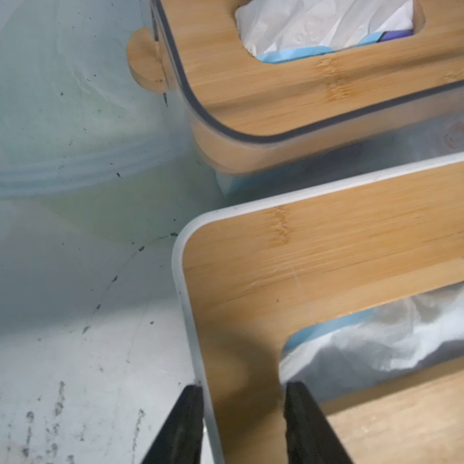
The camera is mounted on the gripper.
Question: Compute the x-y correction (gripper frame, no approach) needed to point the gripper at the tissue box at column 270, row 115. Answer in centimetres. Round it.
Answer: right by 1, up by 7

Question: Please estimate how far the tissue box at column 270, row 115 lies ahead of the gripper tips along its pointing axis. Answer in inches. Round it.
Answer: 3

